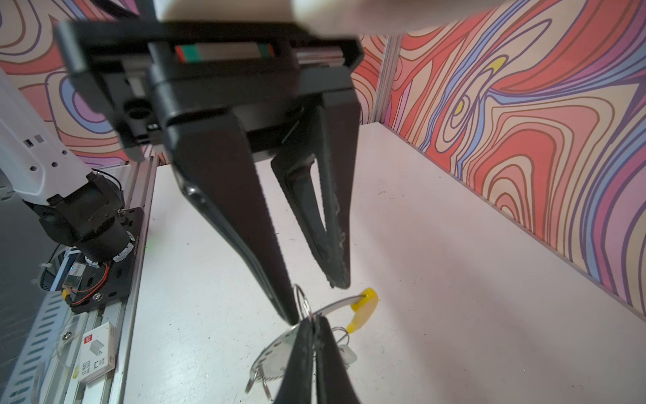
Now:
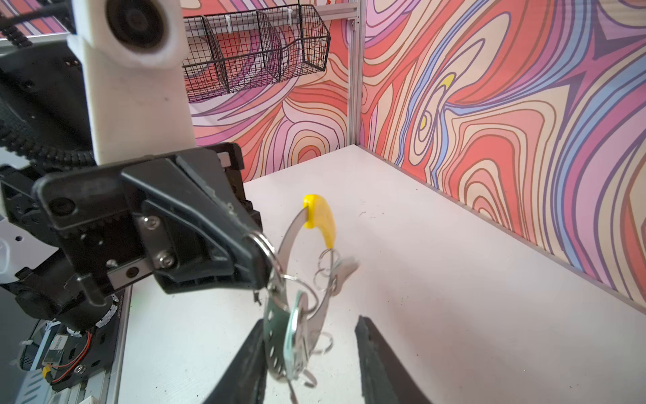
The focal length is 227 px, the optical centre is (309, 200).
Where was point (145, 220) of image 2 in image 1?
moved
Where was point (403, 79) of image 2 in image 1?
[446, 57]
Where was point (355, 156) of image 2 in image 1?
[377, 134]
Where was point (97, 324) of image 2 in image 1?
[114, 259]
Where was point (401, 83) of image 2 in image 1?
[443, 61]
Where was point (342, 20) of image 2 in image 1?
out of view
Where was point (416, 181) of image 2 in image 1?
[439, 169]
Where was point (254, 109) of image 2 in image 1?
hidden
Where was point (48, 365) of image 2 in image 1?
[68, 288]
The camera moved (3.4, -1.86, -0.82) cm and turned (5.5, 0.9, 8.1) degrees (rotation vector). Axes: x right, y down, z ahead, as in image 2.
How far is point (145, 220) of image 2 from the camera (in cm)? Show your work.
Same point in image 1: it moved, so can't triangulate
Depth ≈ 10.7 cm
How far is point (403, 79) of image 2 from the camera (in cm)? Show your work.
Same point in image 1: (446, 57)
Lens distortion: small, but non-square pixels can throw off triangulation
Depth ≈ 62.3 cm
